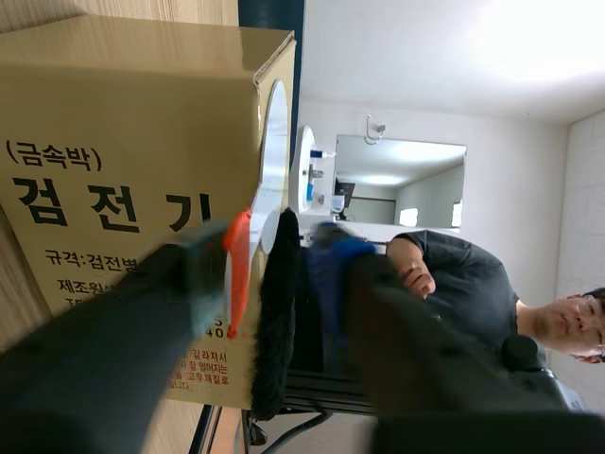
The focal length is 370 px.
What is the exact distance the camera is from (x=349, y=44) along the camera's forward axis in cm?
191.7

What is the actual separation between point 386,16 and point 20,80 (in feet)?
6.00

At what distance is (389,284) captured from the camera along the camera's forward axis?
85 mm

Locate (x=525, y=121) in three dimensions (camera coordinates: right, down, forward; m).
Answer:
(1.554, -0.742, 2.619)

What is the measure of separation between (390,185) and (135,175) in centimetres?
315.9

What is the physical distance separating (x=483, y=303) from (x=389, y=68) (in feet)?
5.08

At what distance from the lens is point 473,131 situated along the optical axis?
264.6cm

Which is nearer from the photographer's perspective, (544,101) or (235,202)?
(235,202)

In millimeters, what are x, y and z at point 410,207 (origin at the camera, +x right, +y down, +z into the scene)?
(873, -149, 3148)

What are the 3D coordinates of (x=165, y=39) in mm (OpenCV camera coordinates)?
(-57, -74, 146)

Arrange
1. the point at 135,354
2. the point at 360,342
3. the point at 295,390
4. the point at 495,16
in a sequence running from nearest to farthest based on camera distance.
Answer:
the point at 135,354 → the point at 360,342 → the point at 295,390 → the point at 495,16

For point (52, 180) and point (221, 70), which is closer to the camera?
point (221, 70)

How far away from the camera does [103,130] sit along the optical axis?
11.8cm

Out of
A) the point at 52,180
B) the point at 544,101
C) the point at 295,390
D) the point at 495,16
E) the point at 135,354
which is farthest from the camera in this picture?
the point at 544,101

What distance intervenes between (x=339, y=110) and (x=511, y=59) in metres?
1.16

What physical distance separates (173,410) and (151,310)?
351 mm

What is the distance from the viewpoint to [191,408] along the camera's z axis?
1.389ft

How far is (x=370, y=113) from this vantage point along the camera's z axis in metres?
2.70

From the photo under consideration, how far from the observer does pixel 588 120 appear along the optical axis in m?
2.42

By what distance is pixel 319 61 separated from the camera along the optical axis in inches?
83.74

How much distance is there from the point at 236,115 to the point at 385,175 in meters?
3.27

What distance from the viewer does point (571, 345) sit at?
1006 millimetres

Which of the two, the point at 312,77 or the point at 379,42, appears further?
the point at 312,77
